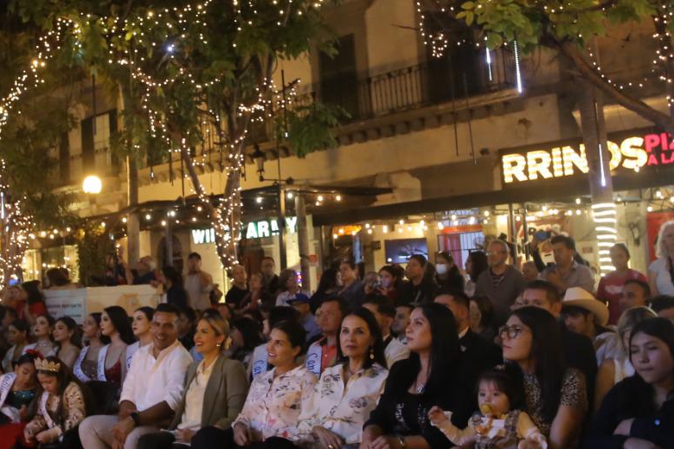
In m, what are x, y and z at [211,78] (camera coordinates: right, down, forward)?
(-1.94, -2.26, 13.65)

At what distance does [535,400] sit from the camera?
4.45m

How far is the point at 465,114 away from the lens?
16.5 meters

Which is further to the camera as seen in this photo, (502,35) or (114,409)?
(502,35)

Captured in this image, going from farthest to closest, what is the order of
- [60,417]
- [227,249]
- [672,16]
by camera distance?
[227,249]
[672,16]
[60,417]

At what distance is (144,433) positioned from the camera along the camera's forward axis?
244 inches

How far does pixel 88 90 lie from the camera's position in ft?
78.8

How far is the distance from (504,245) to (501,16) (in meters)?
2.35

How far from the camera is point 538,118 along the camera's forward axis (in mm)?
15429

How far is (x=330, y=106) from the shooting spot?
15.7 m

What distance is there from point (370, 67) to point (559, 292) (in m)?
12.1

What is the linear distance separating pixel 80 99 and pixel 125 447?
59.7 feet

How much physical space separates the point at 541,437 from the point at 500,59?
12.7 meters

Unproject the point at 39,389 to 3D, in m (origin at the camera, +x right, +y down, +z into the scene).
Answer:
(-2.53, 1.41, 7.43)

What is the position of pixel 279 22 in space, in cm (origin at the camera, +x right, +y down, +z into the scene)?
(-87, -307, 1342)

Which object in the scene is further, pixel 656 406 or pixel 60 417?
pixel 60 417

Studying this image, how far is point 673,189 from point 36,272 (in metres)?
19.0

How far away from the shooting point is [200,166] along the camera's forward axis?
20.6m

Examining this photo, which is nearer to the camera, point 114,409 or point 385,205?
point 114,409

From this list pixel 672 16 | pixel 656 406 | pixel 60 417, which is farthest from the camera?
pixel 672 16

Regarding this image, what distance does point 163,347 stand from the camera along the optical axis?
6.68 metres

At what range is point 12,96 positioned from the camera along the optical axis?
18.5 meters

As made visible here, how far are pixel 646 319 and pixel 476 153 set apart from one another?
40.8 feet
